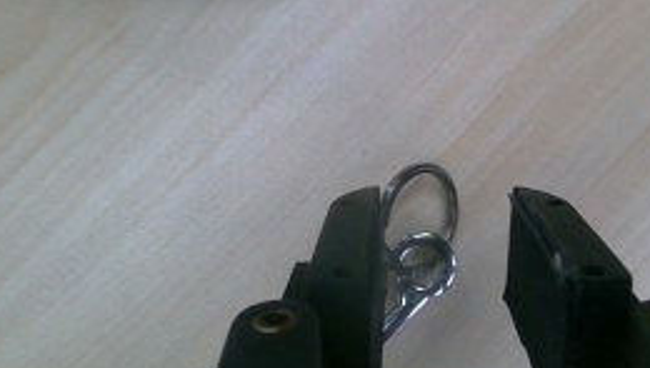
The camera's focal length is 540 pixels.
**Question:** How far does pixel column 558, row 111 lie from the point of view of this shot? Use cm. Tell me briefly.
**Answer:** I'd say 15.3 centimeters.

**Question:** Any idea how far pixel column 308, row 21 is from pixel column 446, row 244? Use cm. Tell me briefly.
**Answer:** Estimated: 7.3 centimeters.

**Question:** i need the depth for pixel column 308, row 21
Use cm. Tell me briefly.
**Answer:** Pixel column 308, row 21 sits about 15.5 centimeters away.

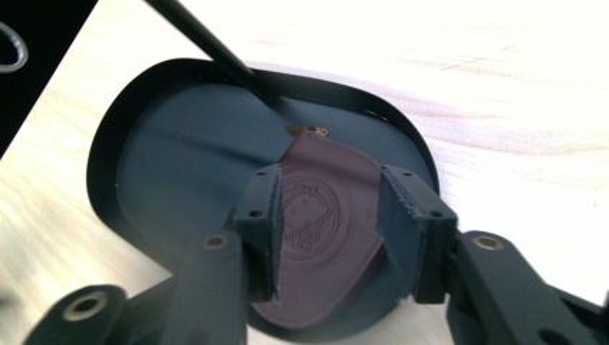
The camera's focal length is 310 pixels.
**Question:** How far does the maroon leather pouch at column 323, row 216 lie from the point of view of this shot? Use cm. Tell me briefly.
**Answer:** I'd say 17.6 centimeters.

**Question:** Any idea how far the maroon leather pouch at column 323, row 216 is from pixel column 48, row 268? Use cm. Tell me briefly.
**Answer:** Estimated: 29.5 centimeters.

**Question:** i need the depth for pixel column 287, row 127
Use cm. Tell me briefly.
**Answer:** Pixel column 287, row 127 sits about 23.6 centimeters away.

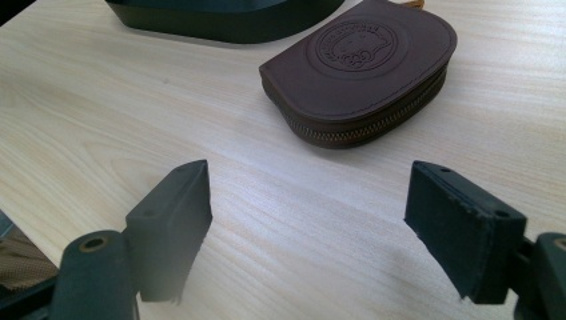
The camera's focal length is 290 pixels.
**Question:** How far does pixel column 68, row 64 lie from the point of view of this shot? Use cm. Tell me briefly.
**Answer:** I'd say 31.5 centimeters.

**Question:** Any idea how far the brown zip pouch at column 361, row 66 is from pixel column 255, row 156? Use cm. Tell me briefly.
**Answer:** Estimated: 8.2 centimeters.

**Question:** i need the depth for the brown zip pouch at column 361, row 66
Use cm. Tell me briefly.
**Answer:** The brown zip pouch at column 361, row 66 sits about 16.3 centimeters away.

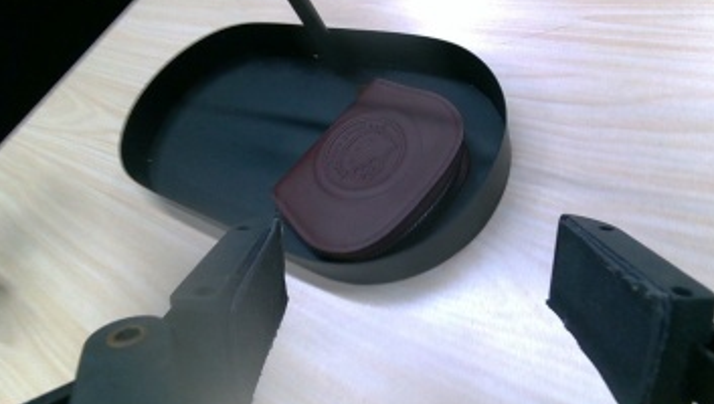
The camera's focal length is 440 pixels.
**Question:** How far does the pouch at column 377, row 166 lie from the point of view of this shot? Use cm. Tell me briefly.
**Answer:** I'd say 23.3 centimeters.

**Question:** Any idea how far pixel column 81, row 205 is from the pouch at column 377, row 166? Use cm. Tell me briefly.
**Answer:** Estimated: 27.3 centimeters.

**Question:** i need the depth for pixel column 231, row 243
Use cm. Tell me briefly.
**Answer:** Pixel column 231, row 243 sits about 9.0 centimeters away.

